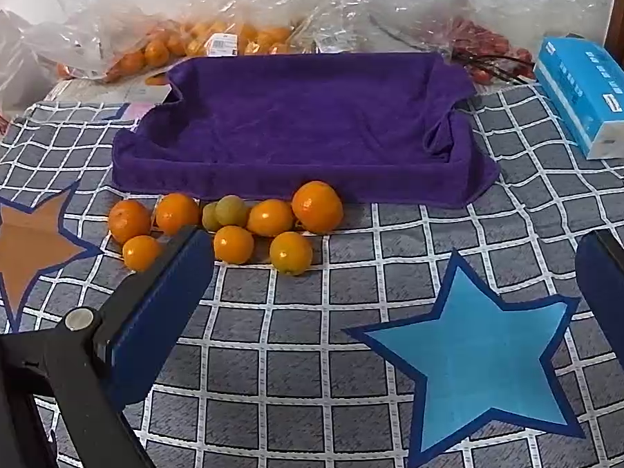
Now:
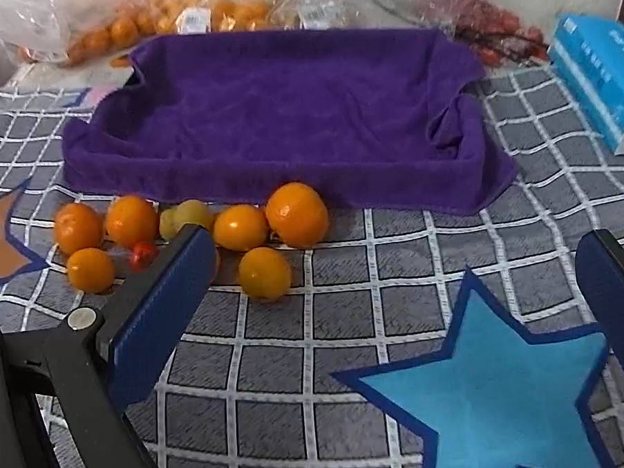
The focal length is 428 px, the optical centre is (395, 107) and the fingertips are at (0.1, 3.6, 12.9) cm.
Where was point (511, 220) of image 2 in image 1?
[492, 212]
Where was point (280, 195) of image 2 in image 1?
[303, 191]
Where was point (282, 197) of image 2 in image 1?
[305, 193]
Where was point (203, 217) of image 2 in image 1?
[239, 210]
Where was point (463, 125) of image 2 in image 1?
[454, 135]
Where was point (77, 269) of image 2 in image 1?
[132, 253]
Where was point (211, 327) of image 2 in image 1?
[246, 296]
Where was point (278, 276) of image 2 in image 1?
[302, 255]
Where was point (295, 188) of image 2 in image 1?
[316, 185]
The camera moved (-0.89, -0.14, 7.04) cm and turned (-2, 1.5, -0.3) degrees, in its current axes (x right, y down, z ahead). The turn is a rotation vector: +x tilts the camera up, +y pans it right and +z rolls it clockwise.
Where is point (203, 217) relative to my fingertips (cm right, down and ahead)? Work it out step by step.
In image 1: (239, 210)
Lens distortion: too large to triangulate
Estimated depth ≈ 25.5 cm
Right of the camera ≈ -12.6 cm
Down from the camera ≈ 7.2 cm
From the fingertips = (right, down, depth) − fingertips = (-12.6, 7.2, 25.5) − (0.1, 3.6, 12.9) = (-12.7, 3.6, 12.6) cm
Between the fingers? no
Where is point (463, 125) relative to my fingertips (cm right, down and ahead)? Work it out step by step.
In image 1: (454, 135)
Lens distortion: small
Without the rotation = (454, 135) rotated by (2, -1.5, 0.3) degrees = (442, 120)
Disparity in x = 442 − 463 = -21 px
Pixels from centre = 442 − 395 = 47 px
Depth = (focal length × move right − pixels from centre × move ahead) / disparity = (428 × (-0.89) − 47 × 7.04) / (-21) = (-380.92 − 330.88) / (-21) = -711.8 / (-21) = 33.9 cm
Right of the camera = (x − centre x) × depth / focal length = (463 − 395) × 33.9 / 428 = 5.4 cm
Down from the camera = (y − centre y) × depth / focal length = (125 − 107) × 33.9 / 428 = 1.4 cm
From the fingertips = (right, down, depth) − fingertips = (5.4, 1.4, 33.9) − (0.1, 3.6, 12.9) = (5.3, -2.2, 21.0) cm
Between the fingers? no
